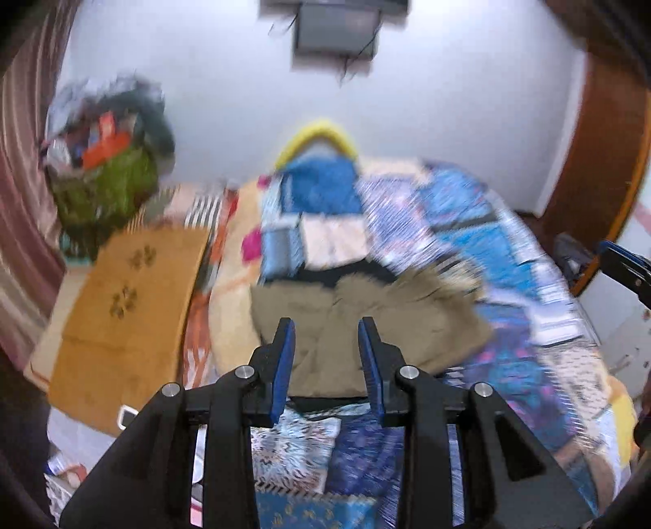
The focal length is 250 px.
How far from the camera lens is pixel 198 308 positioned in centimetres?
44.5

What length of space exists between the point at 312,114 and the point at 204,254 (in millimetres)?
1026

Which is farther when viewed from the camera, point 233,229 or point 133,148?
point 133,148

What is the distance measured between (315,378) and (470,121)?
1.699 meters

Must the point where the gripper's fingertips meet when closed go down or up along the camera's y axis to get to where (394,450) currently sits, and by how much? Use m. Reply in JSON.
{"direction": "down", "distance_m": 0.180}

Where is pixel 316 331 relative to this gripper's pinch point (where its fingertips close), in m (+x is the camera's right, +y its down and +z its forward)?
(-0.015, 0.062, 0.211)

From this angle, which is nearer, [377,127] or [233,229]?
[233,229]

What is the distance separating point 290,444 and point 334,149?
4.521 ft

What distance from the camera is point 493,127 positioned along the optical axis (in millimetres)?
1247

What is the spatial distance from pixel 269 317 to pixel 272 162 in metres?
1.211

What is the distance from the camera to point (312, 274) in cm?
45.3

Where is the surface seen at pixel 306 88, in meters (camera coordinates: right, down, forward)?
(-0.110, -0.904, 1.063)

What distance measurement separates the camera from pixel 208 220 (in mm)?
665

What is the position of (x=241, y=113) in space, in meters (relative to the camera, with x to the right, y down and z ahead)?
(-0.461, -0.795, 1.107)

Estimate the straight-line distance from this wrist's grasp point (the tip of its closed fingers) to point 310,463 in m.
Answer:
0.216

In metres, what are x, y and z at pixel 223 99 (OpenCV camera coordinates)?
(-0.546, -0.864, 1.031)

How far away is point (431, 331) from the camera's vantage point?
0.316 metres

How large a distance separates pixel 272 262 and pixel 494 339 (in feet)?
1.295

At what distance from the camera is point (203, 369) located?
35.9cm

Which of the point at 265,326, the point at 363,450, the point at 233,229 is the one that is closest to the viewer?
the point at 363,450

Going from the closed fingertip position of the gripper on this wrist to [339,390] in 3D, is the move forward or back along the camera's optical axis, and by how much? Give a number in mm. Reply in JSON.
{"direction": "forward", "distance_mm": 153}

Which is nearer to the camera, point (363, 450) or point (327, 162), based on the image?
point (363, 450)

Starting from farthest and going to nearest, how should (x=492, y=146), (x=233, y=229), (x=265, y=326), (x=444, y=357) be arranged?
(x=492, y=146), (x=233, y=229), (x=265, y=326), (x=444, y=357)

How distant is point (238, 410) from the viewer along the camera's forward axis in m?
0.063

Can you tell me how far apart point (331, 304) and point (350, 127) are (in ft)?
3.911

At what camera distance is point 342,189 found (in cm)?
59.6

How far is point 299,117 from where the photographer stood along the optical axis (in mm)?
1174
